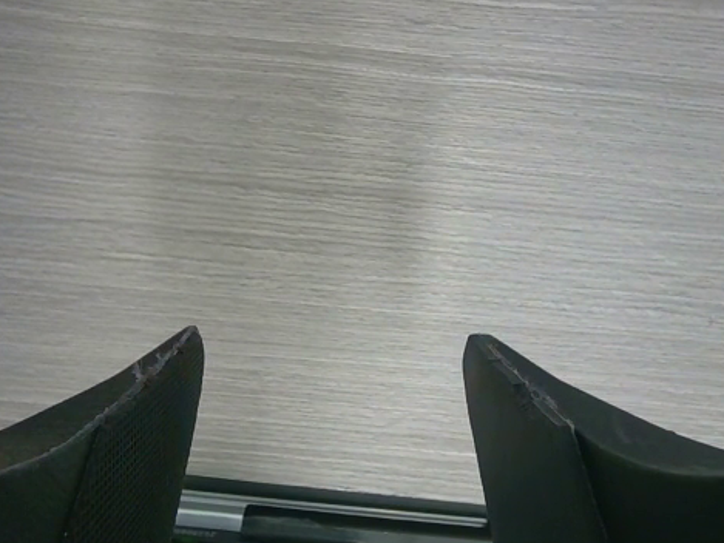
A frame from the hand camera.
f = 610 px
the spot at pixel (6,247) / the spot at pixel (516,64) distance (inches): 10.7
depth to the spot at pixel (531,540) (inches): 3.9
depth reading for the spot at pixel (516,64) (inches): 11.5
